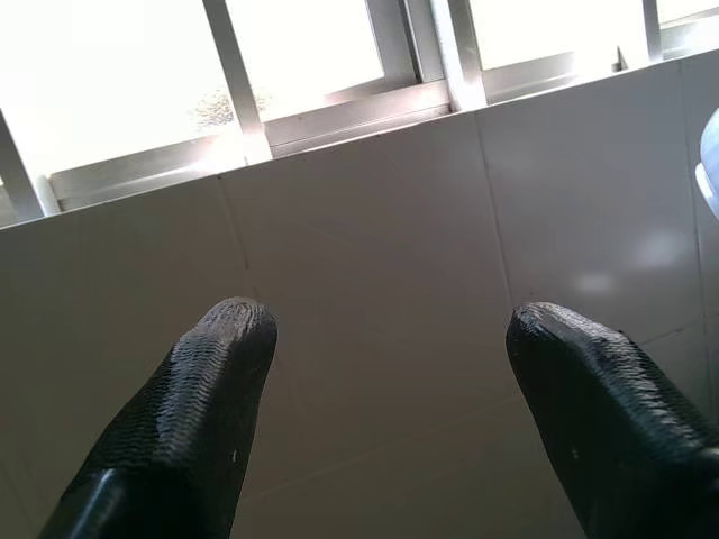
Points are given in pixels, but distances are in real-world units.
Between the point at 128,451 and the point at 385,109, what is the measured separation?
38.3cm

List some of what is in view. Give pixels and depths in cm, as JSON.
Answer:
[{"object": "tiled wall", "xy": [371, 282], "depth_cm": 34.0}]

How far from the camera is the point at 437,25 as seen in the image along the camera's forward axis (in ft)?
1.30

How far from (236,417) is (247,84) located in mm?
331

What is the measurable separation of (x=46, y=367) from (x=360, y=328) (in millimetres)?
210

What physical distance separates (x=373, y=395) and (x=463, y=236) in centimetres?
14.2

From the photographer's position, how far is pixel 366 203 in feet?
1.08

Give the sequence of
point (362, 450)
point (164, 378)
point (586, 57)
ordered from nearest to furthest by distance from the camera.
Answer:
point (164, 378), point (362, 450), point (586, 57)

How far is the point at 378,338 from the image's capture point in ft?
1.15

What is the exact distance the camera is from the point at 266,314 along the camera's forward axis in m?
0.10

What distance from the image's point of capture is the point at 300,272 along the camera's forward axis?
0.33 meters

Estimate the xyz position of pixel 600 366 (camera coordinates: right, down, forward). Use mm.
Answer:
(36, 15, 69)

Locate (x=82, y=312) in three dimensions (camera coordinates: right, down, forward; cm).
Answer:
(-18.2, 2.9, 29.5)

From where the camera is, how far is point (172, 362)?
7.0 centimetres

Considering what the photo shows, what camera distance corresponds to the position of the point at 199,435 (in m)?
0.06

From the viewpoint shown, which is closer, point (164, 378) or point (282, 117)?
point (164, 378)

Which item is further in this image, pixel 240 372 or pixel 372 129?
pixel 372 129

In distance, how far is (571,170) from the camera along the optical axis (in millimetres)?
366
